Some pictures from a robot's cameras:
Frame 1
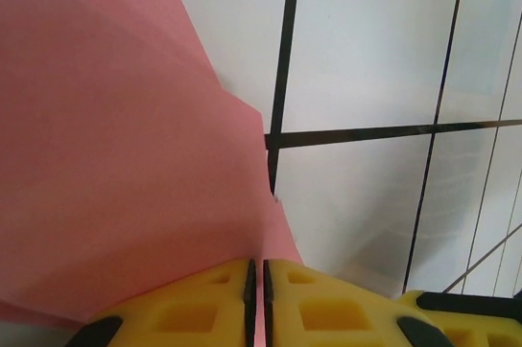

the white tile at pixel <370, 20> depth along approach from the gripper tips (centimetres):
4.8
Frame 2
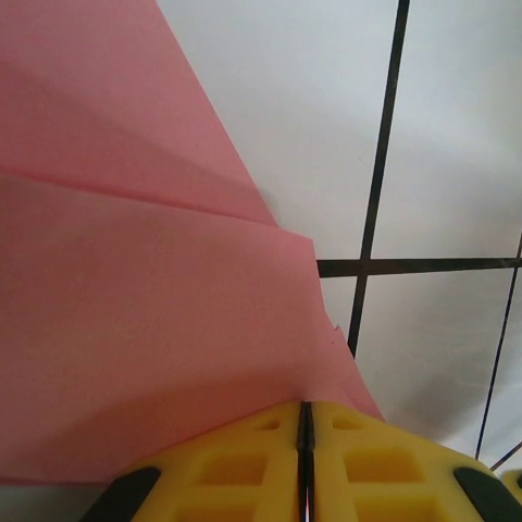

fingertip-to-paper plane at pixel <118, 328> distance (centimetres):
4.8
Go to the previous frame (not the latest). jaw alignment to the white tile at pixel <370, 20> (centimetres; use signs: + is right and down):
(+3.3, -5.3)
